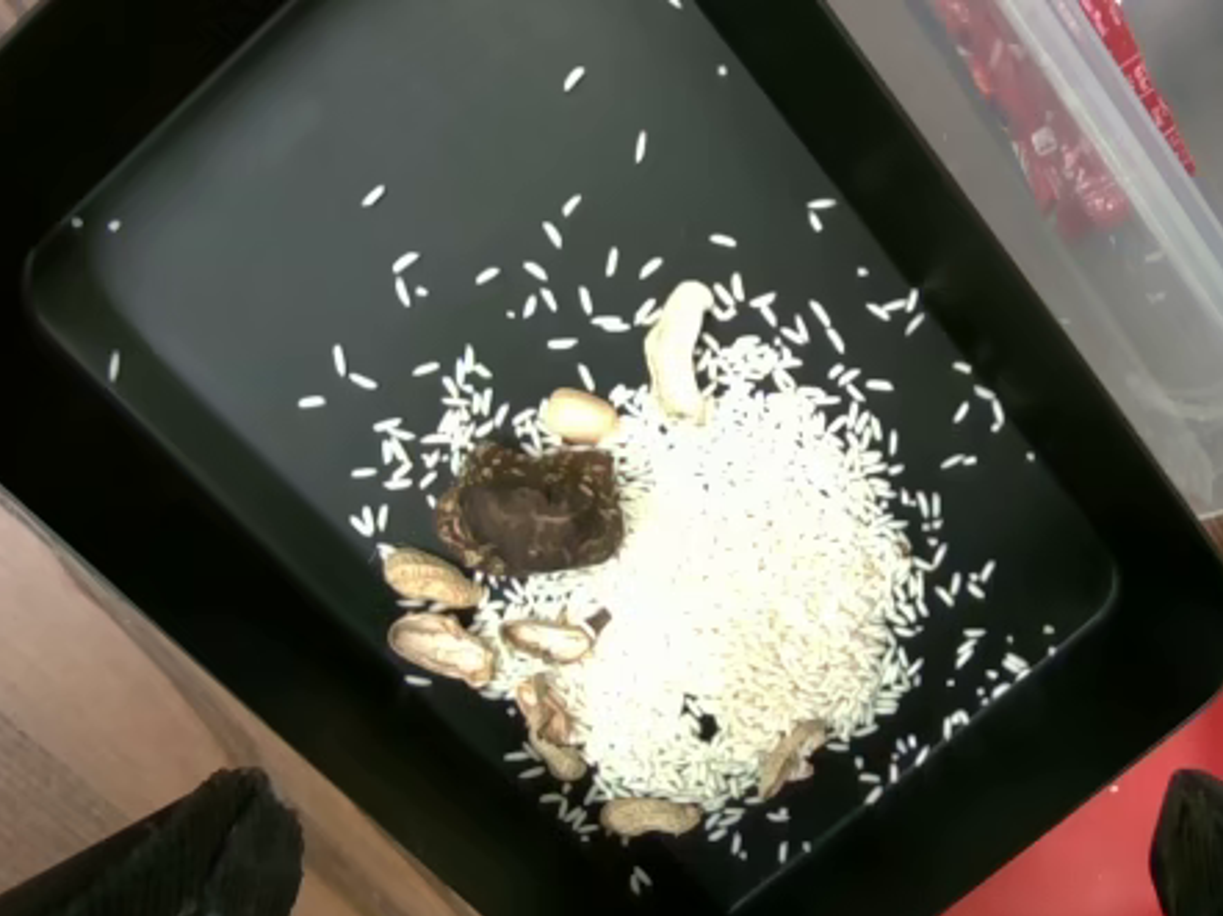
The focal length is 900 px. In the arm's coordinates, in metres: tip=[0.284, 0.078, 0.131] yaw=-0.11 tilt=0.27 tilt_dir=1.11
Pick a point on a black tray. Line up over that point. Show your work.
Black tray: pixel (175, 488)
Going straight down, the gripper lands at: (671, 525)
Offset right in the image ≈ -0.120 m
Offset up in the image ≈ 0.011 m
Image right, in the arm's axes = (cos(yaw), sin(yaw)) = (cos(-0.11), sin(-0.11)) = (0.994, -0.110)
Image up, in the arm's axes = (-sin(yaw), cos(yaw)) = (0.110, 0.994)
Move = offset right × image right + offset up × image up = -0.120 × (0.994, -0.110) + 0.011 × (0.110, 0.994) = (-0.118, 0.024) m
Target = tip + move = (0.284, 0.078) + (-0.118, 0.024) = (0.166, 0.102) m
Distance to move = √((-0.118)² + 0.024²) = 0.120 m
Already lined up (within 0.02 m)? 0.120 ≥ 0.02, so no
